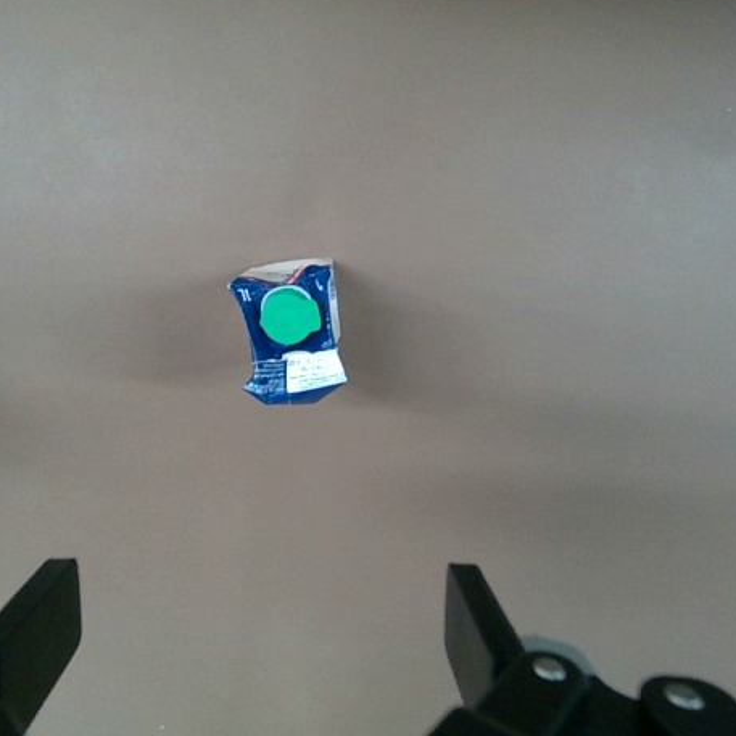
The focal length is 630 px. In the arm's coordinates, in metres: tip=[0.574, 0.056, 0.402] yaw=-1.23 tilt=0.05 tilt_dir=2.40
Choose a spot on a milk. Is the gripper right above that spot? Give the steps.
Milk: at (290, 332)
Spot straight below the gripper: (303, 404)
Error right in the picture ≈ -0.006 m
Error up in the picture ≈ 0.042 m
Picture right, in the arm's axes = (cos(yaw), sin(yaw)) = (cos(-1.23), sin(-1.23)) = (0.334, -0.942)
Picture up, in the arm's axes = (-sin(yaw), cos(yaw)) = (0.942, 0.334)
Move = error right × picture right + error up × picture up = -0.006 × (0.334, -0.942) + 0.042 × (0.942, 0.334) = (0.038, 0.020) m
Target = tip + move = (0.574, 0.056) + (0.038, 0.020) = (0.612, 0.076) m
Length of the move = √(0.038² + 0.020²) = 0.043 m
Lined up (within 0.02 m)? 0.043 ≥ 0.02, so no
